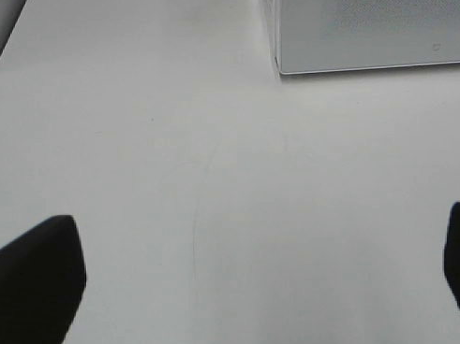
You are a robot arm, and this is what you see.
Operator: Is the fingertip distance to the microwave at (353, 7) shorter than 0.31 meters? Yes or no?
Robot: no
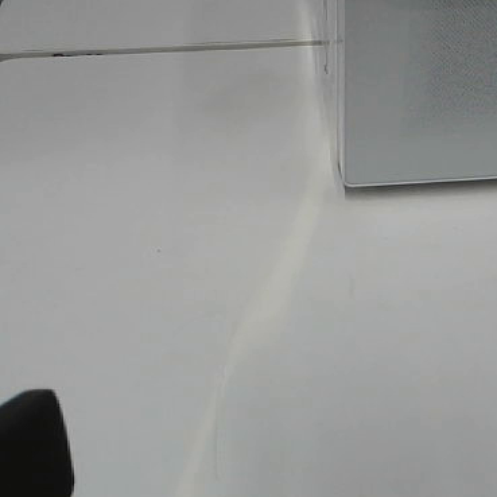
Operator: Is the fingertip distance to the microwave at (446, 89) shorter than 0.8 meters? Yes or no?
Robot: yes
